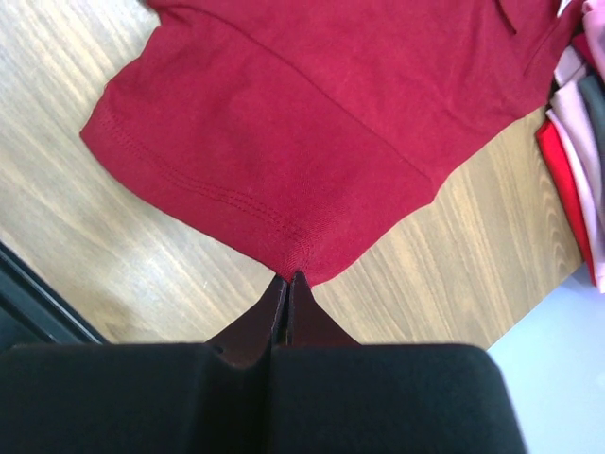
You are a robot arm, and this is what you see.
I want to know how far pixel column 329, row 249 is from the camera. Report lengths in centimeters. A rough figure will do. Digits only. 26
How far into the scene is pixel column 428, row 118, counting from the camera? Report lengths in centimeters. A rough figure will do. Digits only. 30
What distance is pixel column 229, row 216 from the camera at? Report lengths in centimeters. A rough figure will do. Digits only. 22
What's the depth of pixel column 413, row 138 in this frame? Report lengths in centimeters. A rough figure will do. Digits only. 29
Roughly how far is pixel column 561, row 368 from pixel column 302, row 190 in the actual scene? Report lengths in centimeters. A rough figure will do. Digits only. 36
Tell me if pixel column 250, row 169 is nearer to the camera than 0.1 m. no
